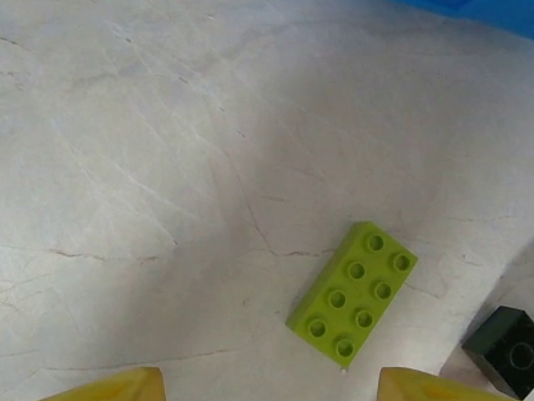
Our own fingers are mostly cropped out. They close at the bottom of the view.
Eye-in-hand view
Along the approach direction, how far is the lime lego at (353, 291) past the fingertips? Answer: That'd be 12.2 cm.
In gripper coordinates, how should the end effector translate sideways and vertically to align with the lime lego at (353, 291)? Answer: It's 4.0 cm to the right and 6.4 cm down in the gripper's frame.
